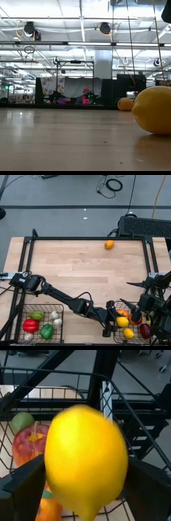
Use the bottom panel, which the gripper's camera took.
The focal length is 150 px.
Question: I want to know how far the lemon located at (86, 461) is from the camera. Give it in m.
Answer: 0.07 metres

